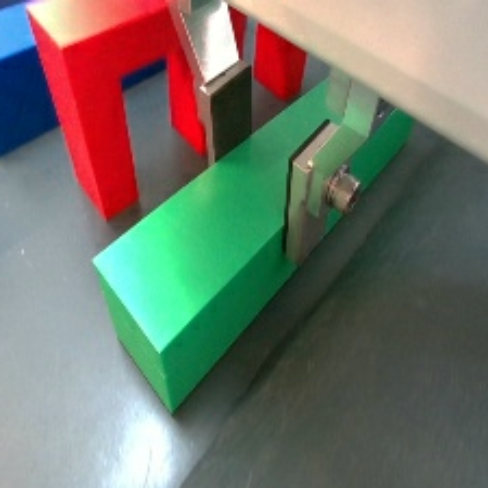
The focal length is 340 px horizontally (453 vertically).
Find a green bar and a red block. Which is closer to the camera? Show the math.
Green bar: pixel (187, 280), depth ≈ 11.5 cm
Red block: pixel (278, 66), depth ≈ 22.3 cm
Comparison: 11.5 < 22.3
Answer: green bar
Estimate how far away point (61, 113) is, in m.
0.151
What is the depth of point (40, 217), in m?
0.171
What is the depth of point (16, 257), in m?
0.159
